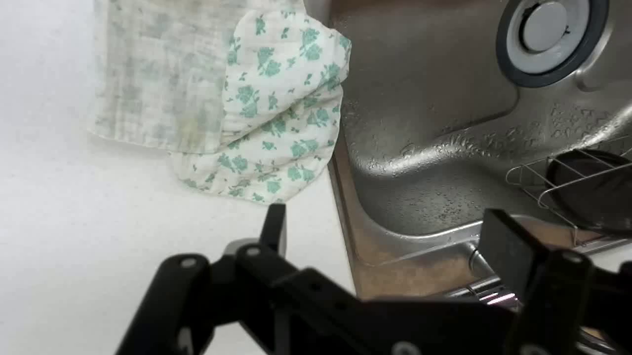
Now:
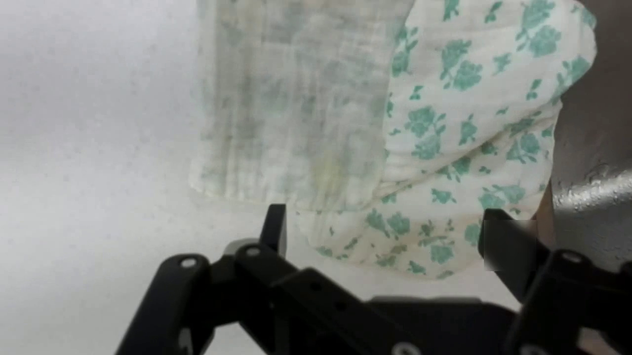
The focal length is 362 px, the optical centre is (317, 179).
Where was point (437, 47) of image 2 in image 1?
[254, 50]
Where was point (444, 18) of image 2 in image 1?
[256, 34]
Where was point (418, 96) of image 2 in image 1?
[244, 79]
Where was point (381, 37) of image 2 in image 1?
[220, 41]
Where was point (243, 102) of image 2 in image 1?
[127, 74]
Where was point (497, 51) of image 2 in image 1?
[289, 55]
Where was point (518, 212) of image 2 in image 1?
[320, 159]
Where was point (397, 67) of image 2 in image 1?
[230, 60]
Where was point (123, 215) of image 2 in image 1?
[27, 157]
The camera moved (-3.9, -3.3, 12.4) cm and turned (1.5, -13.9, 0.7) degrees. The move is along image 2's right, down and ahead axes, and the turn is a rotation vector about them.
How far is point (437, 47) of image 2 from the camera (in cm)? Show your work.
In image 1: (254, 50)
Lens distortion: small
Without the rotation = (254, 50) rotated by (-1.5, 13.9, -0.7) degrees = (341, 62)
Shift in x = 341 − 437 = -96 px
Pixels from centre = 341 − 317 = 24 px
Depth = (focal length × move right − pixels from centre × move ahead) ÷ shift = (362 × (-3.9) − 24 × 12.4) ÷ (-96) = (-1411.8 − 297.6) ÷ (-96) = -1709.4 ÷ (-96) = 17.8 cm
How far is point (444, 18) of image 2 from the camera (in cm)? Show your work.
In image 1: (256, 34)
Lens distortion: small
Without the rotation = (256, 34) rotated by (-1.5, 13.9, -0.7) degrees = (343, 47)
Shift in x = 343 − 444 = -101 px
Pixels from centre = 343 − 317 = 26 px
Depth = (focal length × move right − pixels from centre × move ahead) ÷ shift = (362 × (-3.9) − 26 × 12.4) ÷ (-101) = (-1411.8 − 322.4) ÷ (-101) = -1734.2 ÷ (-101) = 17.2 cm
